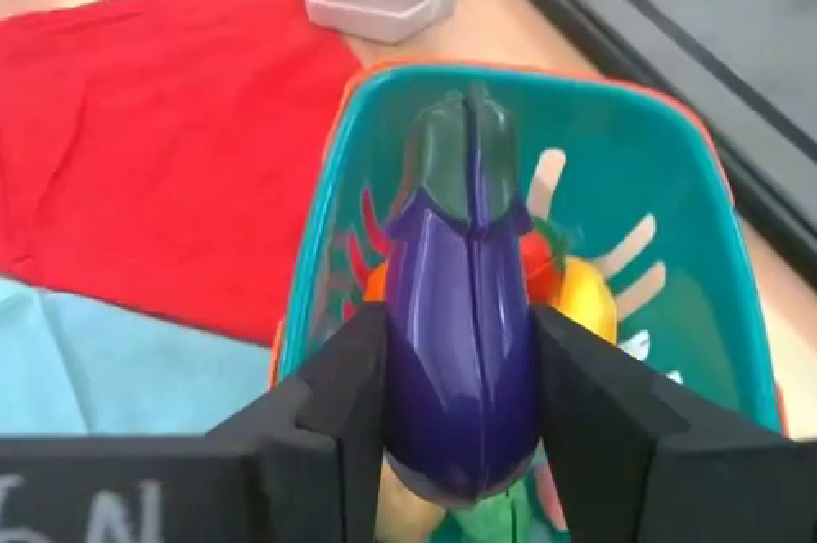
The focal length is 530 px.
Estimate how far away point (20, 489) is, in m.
0.035
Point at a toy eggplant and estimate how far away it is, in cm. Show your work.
Location: (459, 362)
Endpoints: (461, 95), (461, 507)
Apparent span = 507 - 95 = 412 px
True span: about 7.6 cm
Depth = focal length * true span / apparent span = 530 * 7.6 / 412 = 9.8 cm
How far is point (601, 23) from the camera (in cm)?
38.7
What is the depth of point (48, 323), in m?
0.266
